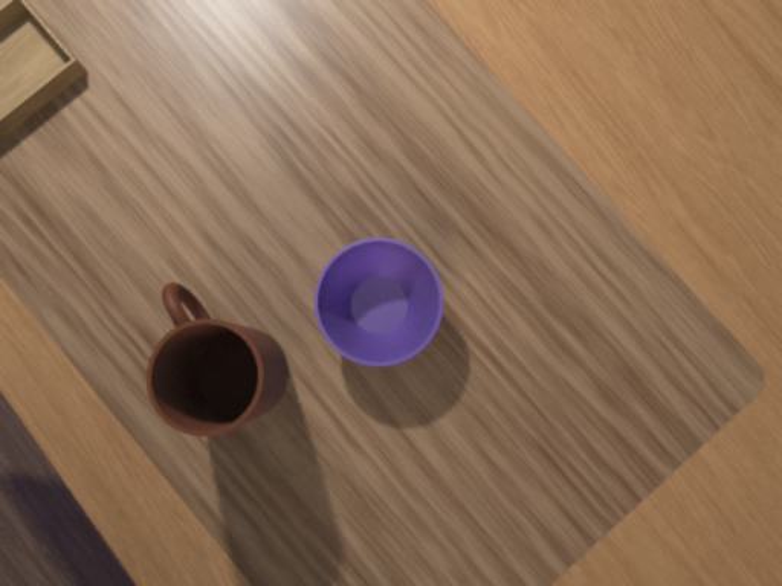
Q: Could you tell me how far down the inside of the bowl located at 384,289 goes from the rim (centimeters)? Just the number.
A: 3.8
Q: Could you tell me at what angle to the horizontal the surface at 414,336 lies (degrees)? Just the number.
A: 61
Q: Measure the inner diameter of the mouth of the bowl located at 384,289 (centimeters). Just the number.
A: 8.6
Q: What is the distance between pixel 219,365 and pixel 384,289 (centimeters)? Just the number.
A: 13.7
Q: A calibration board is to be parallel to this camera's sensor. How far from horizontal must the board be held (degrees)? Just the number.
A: 6
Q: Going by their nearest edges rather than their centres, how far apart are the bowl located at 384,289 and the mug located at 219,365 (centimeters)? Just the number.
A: 3.5
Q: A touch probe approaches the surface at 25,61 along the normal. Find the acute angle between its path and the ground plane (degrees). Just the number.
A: 90
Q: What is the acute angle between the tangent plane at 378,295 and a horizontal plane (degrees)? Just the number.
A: 0
